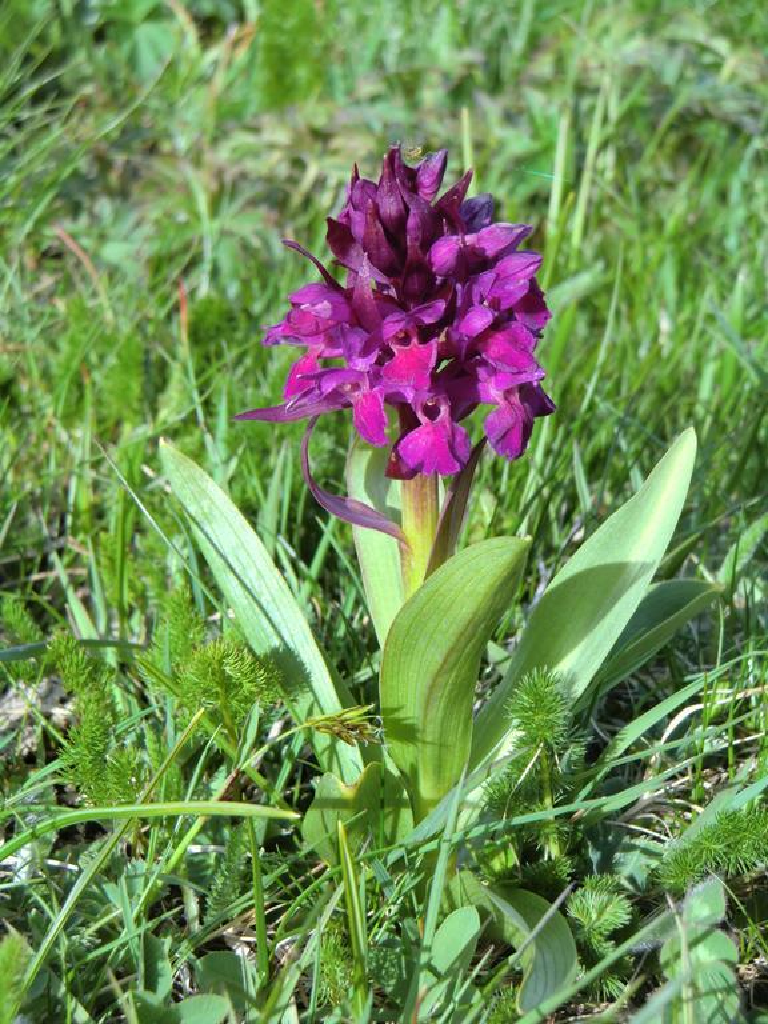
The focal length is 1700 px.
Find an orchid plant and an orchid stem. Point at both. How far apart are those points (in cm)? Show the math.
Orchid plant: pixel (410, 514), depth ≈ 31.0 cm
Orchid stem: pixel (419, 528), depth ≈ 31.0 cm
Difference in the image plane ≈ 0.3 cm
Depth difference = 31.0 − 31.0 = 0.0 cm
Straight-line distance = √(difference in the image plane² + depth difference²) = √(0.3² + 0.0²) = 0.3 cm
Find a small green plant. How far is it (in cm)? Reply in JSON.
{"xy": [94, 728], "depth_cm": 30.2}
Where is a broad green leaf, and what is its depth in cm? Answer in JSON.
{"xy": [594, 592], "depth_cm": 30.8}
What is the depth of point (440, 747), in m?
0.308
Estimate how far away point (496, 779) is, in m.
0.303
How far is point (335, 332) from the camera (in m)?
0.294
